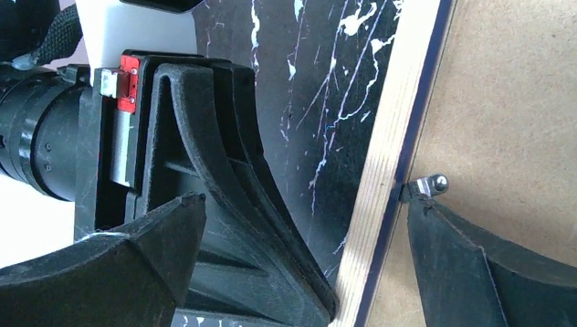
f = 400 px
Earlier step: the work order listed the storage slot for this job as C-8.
Prompt: I want to know how far the surface at (128, 161) is from the camera. [centimeters]
Response: 15.1 centimetres

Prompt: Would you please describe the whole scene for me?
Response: A black gripper reaches in from the left, over a black surface with white marble-like veins. On the right is a plain tan panel with a pale strip and a dark blue line along its edge. A small shiny metal piece sits at that edge, between the gripper's dark fingertips.

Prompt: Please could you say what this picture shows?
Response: It shows a black gripper with its fingers on either side of a small metal piece at the edge of a tan panel.

Prompt: Which is further into the scene, the backing board at (575, 97) or the surface at (382, 217)?
Response: the surface at (382, 217)

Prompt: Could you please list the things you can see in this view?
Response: I can see a black gripper with dark fingers, a black marbled surface, a tan board with a pale and dark blue edge, and a small metal fitting.

Prompt: Estimate, in the real 3D scene, the distance from the backing board at (575, 97) to the surface at (146, 121). [centimeters]
Response: 14.0 centimetres

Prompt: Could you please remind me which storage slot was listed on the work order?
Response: Slot C-8.

